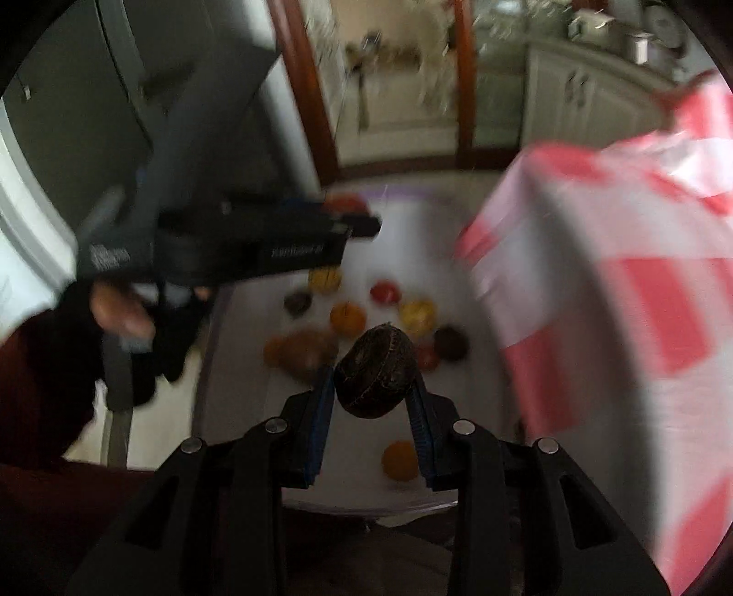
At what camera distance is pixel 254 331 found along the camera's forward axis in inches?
12.72

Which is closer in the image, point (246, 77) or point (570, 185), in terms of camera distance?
point (246, 77)

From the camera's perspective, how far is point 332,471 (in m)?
0.250

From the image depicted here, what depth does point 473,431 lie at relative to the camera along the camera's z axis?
0.074 metres

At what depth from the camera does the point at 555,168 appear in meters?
0.129

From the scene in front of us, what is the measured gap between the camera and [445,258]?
368mm

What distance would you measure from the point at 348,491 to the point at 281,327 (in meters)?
0.220

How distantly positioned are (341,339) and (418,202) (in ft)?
0.601

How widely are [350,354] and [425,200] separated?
0.804 ft

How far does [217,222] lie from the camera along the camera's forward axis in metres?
0.090

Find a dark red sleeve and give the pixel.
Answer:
[32, 367]

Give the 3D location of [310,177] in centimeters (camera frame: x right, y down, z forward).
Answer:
(-30.0, -65.8, 134.1)

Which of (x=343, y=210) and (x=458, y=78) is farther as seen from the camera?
(x=458, y=78)

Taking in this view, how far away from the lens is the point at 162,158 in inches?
2.58

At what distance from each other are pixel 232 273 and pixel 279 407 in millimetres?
245

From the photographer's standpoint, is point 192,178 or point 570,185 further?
point 570,185

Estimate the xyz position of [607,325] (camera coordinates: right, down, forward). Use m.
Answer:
(0.097, 0.008, 0.084)

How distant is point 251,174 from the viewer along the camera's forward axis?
46.61 inches
